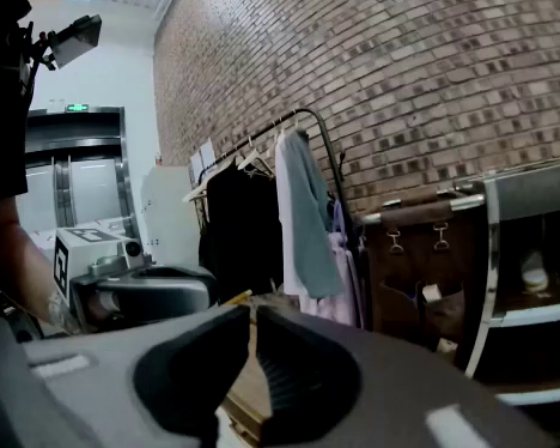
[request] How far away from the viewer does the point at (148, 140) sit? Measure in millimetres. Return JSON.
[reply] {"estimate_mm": 2176}
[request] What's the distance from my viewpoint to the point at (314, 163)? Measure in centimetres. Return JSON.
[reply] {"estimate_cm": 73.0}
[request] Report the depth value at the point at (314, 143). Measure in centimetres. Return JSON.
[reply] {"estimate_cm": 92.9}
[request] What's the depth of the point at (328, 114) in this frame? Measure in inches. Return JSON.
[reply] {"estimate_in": 33.0}
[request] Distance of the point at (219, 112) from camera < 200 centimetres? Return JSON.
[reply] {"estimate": true}
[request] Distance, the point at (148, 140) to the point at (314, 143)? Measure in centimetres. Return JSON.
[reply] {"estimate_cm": 264.6}
